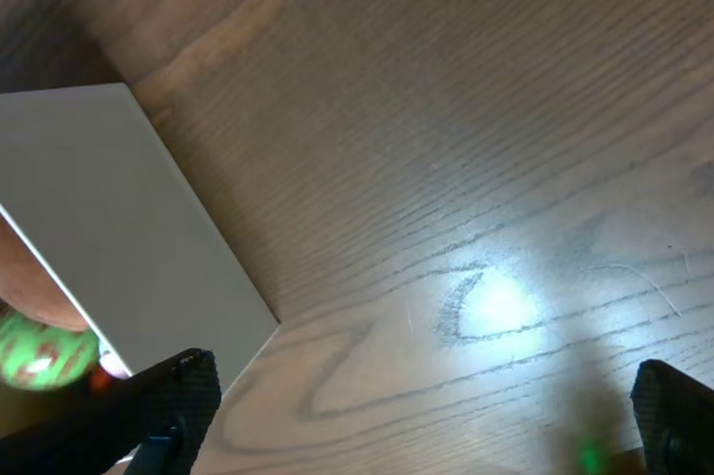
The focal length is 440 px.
How far in front of the end effector tip, along its axis, is the brown plush at (21,281), in centimetres?
Answer: Roughly 11.3 centimetres ahead of the tips.
What is the lateral distance, with direction, from the gripper tips to the brown plush at (21,281), in centimetres?
Answer: My estimate is 19.9 centimetres to the left.
